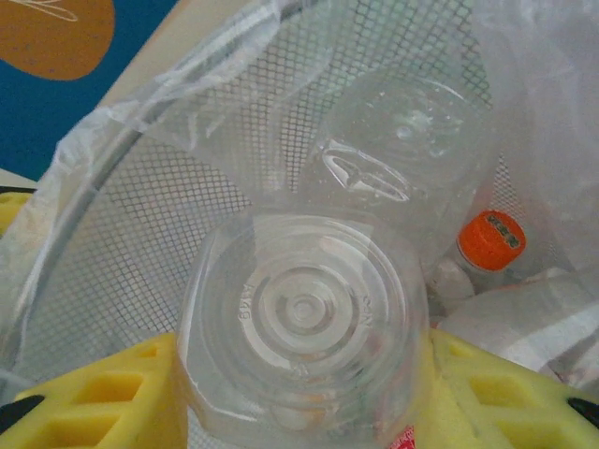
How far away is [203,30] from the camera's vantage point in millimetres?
547

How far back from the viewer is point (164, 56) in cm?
54.3

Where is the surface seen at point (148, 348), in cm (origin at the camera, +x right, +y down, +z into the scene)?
(-3.3, 2.8, 8.1)

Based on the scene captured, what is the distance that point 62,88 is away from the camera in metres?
0.500

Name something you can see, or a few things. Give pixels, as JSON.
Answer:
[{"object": "orange cap", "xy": [491, 238]}, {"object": "clear bottle", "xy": [304, 327]}]

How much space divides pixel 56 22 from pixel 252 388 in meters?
0.555

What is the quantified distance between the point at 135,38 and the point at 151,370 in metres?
0.558

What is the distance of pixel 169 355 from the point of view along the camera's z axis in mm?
78

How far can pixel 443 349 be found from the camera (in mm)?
78

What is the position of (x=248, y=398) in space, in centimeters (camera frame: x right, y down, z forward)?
(-1.0, 3.5, 7.3)

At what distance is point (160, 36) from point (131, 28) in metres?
0.039

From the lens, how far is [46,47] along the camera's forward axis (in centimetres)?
46.2

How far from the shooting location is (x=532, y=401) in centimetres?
6.4

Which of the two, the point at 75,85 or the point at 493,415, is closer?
the point at 493,415

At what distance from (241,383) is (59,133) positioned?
59.6 cm

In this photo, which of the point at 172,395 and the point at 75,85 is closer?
the point at 172,395

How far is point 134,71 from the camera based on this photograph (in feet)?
1.750
